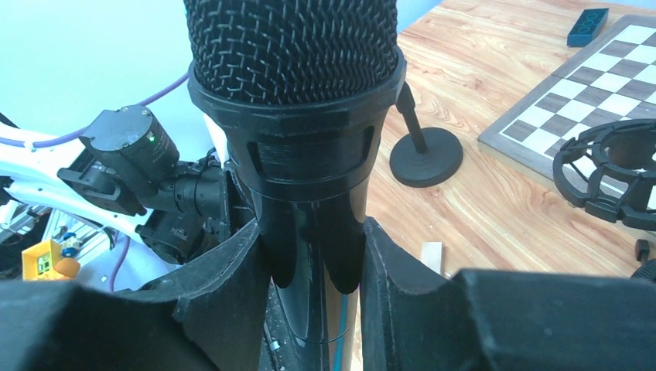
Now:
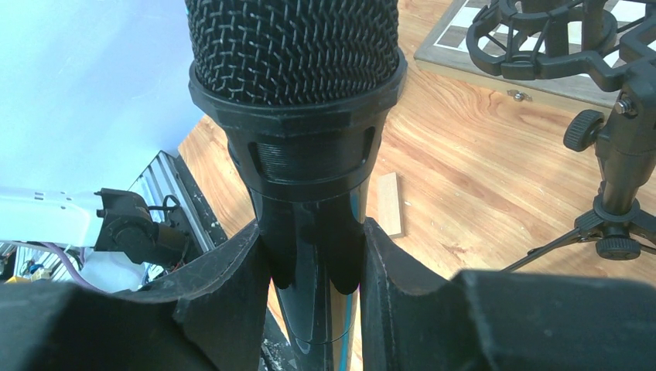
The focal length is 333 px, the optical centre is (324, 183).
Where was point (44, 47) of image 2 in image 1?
[145, 49]
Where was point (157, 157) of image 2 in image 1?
hidden
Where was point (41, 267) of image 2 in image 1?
[73, 235]
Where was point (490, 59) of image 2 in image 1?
[575, 192]
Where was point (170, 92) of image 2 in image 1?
hidden
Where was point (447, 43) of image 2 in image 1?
[512, 135]
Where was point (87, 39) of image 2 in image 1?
[182, 48]
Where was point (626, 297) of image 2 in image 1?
on the gripper
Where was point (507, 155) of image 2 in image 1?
[553, 255]
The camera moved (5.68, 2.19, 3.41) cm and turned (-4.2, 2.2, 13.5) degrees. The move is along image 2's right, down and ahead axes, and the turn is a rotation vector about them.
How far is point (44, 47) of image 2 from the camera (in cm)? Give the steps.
In image 1: (145, 49)
Lens distortion: small
Corrected for the turn = (145, 49) rotated by (4.2, -2.2, -13.5) degrees = (92, 67)
Shift in x = 92 − 44 = 48 px
Pixels from centre = 92 − 324 = -232 px
Depth = (focal length × move right − pixels from centre × move ahead) / shift = (333 × 5.68 − (-232) × 3.41) / 48 = (1891.44 − (-791.12)) / 48 = 2682.56 / 48 = 55.9 cm
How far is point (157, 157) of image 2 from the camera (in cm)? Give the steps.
In image 1: hidden, so can't triangulate
Depth by eye ≈ 75.7 cm
